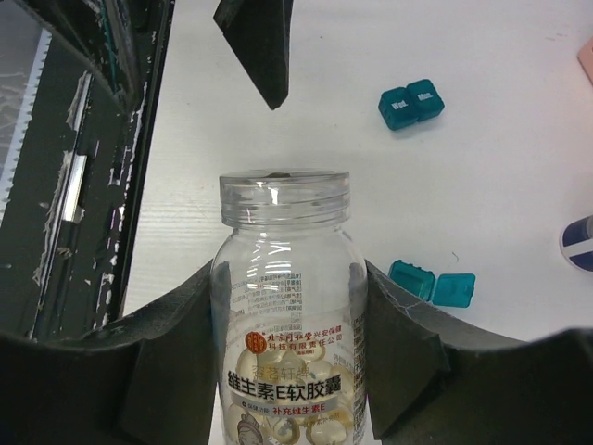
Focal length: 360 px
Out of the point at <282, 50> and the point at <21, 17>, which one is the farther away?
The point at <21, 17>
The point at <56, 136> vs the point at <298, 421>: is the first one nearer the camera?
No
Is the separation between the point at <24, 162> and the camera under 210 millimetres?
No
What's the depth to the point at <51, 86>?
383 millimetres
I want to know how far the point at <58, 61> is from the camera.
393 millimetres
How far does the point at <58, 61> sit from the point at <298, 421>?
457 millimetres
